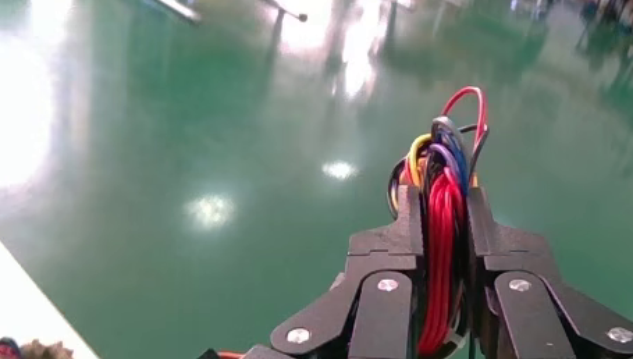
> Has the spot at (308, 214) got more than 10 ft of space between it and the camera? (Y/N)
N
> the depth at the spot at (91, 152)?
7.6 ft
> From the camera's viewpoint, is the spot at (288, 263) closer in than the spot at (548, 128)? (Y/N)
Y
